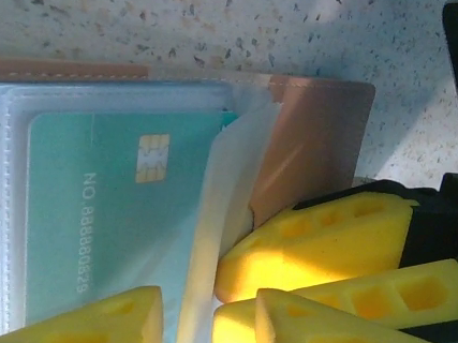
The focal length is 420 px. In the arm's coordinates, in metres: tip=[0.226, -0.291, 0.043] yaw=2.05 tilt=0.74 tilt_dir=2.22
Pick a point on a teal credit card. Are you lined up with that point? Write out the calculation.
Teal credit card: at (112, 211)
Spot straight below the gripper: (153, 267)
Gap right in the picture ≈ -0.010 m
Gap up in the picture ≈ 0.020 m
Picture right, in the arm's axes = (cos(yaw), sin(yaw)) = (cos(2.05), sin(2.05)) = (-0.461, 0.887)
Picture up, in the arm's axes = (-sin(yaw), cos(yaw)) = (-0.887, -0.461)
Move = gap right × picture right + gap up × picture up = -0.010 × (-0.461, 0.887) + 0.020 × (-0.887, -0.461) = (-0.013, -0.018) m
New position = tip + move = (0.226, -0.291) + (-0.013, -0.018) = (0.213, -0.309) m
Length of the move = √((-0.013)² + (-0.018)²) = 0.022 m
Lined up (within 0.02 m)? 0.022 ≥ 0.02, so no
